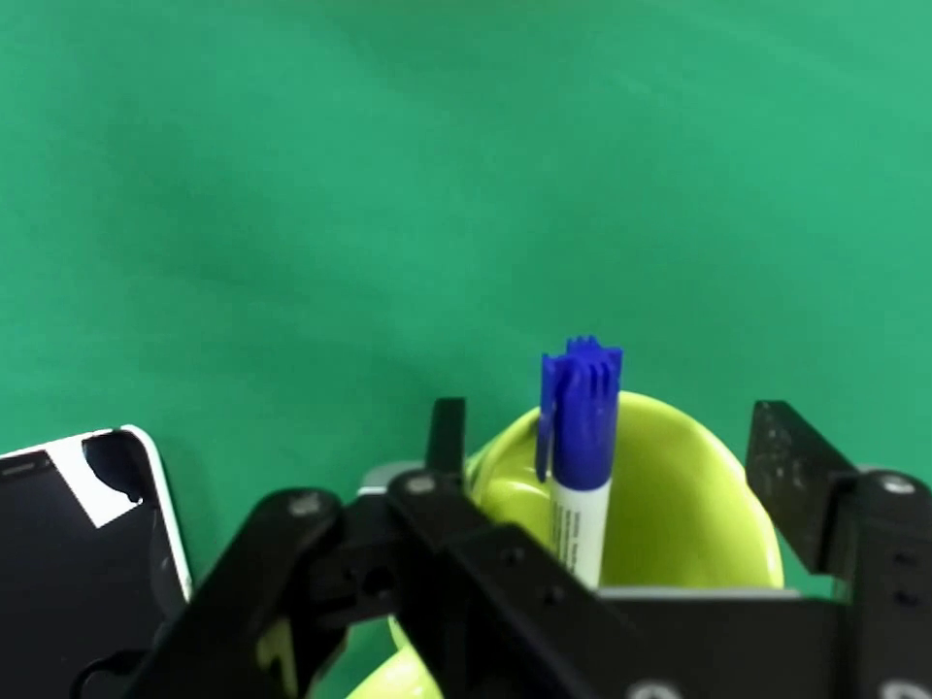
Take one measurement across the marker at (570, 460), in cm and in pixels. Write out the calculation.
Real span ~ 1.9 cm
Edges: (535, 457), (612, 464)
Span in pixels = sqrt((612 - 535)**2 + (464 - 457)**2) = 77 px
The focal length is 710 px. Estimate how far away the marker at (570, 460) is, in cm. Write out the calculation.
Depth = focal length * real span / span in pixels = 710 * 1.9 / 77 = 17.5 cm
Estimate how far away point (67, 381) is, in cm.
23.4
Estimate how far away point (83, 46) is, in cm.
27.8
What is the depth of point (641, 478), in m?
0.21
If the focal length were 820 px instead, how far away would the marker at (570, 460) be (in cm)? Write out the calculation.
Depth = focal length * real span / span in pixels = 820 * 1.9 / 77 = 20.2 cm
